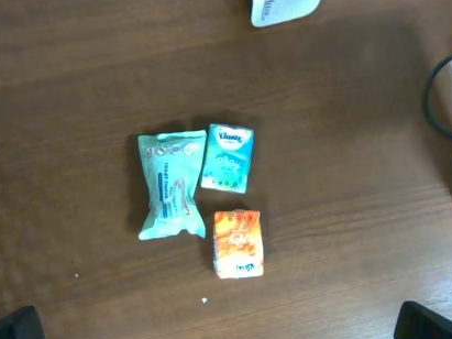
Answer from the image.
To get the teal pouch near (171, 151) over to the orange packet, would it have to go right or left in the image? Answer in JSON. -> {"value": "right"}
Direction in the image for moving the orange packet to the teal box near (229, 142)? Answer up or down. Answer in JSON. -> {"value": "up"}
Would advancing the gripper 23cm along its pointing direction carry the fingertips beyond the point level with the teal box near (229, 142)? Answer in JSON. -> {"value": false}
